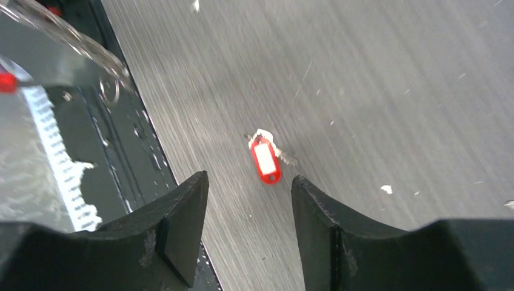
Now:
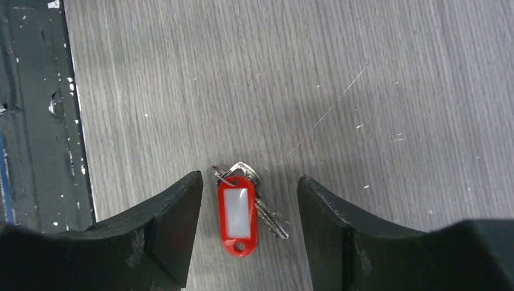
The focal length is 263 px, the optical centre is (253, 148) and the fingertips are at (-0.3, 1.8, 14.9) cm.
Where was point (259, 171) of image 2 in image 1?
[271, 131]
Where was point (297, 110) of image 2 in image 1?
[282, 92]
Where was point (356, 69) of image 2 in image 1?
[308, 61]
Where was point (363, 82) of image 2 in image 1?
[314, 67]
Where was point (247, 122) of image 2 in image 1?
[256, 106]
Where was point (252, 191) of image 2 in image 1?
[270, 144]
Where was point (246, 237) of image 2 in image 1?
[274, 171]
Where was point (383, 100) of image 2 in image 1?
[327, 74]
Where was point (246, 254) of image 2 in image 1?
[276, 182]
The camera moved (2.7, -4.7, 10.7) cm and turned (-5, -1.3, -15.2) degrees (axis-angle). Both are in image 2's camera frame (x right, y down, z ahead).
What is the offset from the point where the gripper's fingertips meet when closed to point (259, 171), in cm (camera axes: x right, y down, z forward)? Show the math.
Same point in image 1: (271, 131)
Lens distortion: small
Corrected for the turn = (271, 131) rotated by (5, 1.3, 15.2) degrees = (284, 114)
Disparity in y = 114 - 171 = -57 px
Pixels from centre = 114 - 148 = -34 px
Depth = (focal length · move down - pixels from centre · move ahead) / disparity = (263 · (-4.7) - (-34) · 10.7) / (-57) = (-1236.1 - (-363.8)) / (-57) = -872.3 / (-57) = 15.3 cm
Right of the camera = (x - centre x) · depth / focal length = (259 - 253) · 15.3 / 263 = 0.3 cm
Down from the camera = (y - centre y) · depth / focal length = (171 - 148) · 15.3 / 263 = 1.3 cm
Offset = (right, down, depth) - fingertips = (0.3, 1.3, 15.3) - (-0.3, 1.8, 14.9) = (0.6, -0.5, 0.4) cm
Between the fingers? maybe
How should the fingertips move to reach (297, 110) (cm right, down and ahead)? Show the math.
Same point in image 1: (282, 92)
Lens distortion: small
Corrected for the turn = (282, 92) rotated by (5, 1.3, 15.2) degrees = (306, 78)
Disparity in y = 78 - 110 = -32 px
Pixels from centre = 78 - 148 = -70 px
Depth = (focal length · move down - pixels from centre · move ahead) / disparity = (263 · (-4.7) - (-70) · 10.7) / (-32) = (-1236.1 - (-749)) / (-32) = -487.1 / (-32) = 15.2 cm
Right of the camera = (x - centre x) · depth / focal length = (297 - 253) · 15.2 / 263 = 2.5 cm
Down from the camera = (y - centre y) · depth / focal length = (110 - 148) · 15.2 / 263 = -2.2 cm
Offset = (right, down, depth) - fingertips = (2.5, -2.2, 15.2) - (-0.3, 1.8, 14.9) = (2.8, -4.0, 0.3) cm
Between the fingers? no
